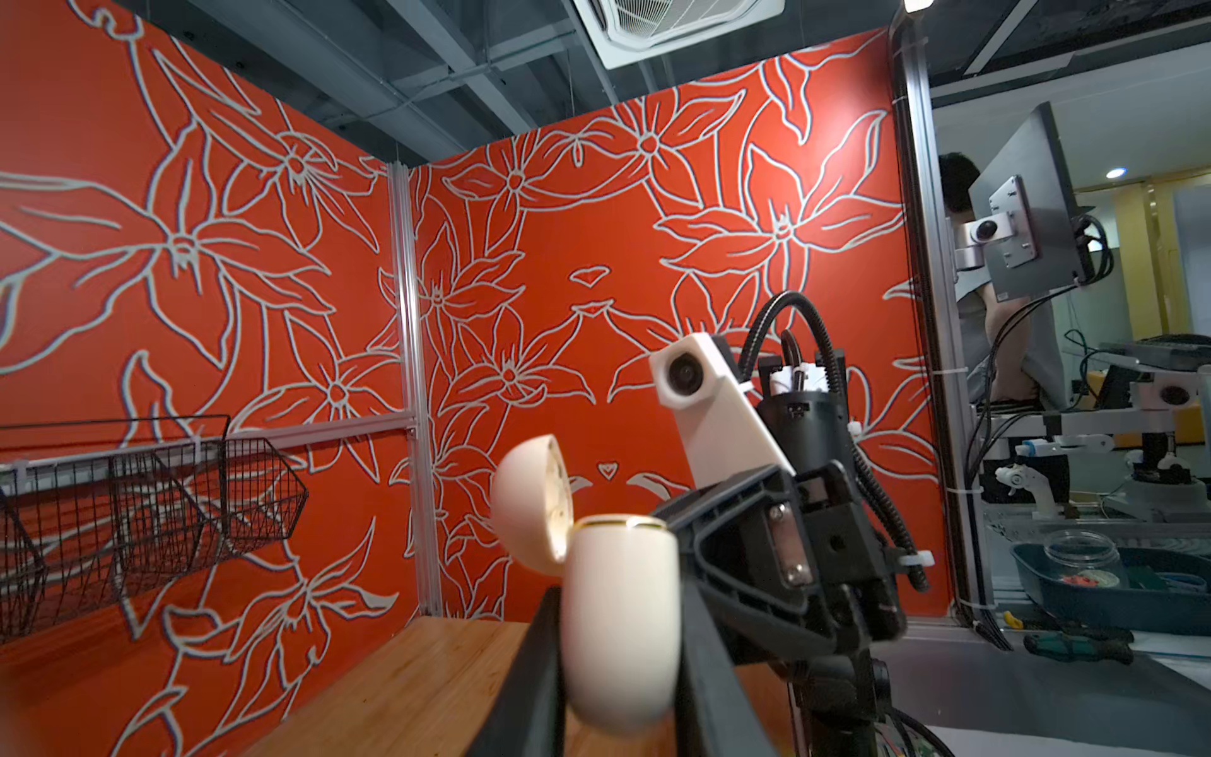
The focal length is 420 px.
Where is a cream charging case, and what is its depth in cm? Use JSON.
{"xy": [532, 490], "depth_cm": 8.1}
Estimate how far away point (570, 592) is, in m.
0.074
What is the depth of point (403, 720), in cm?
59.9
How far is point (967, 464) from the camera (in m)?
0.659
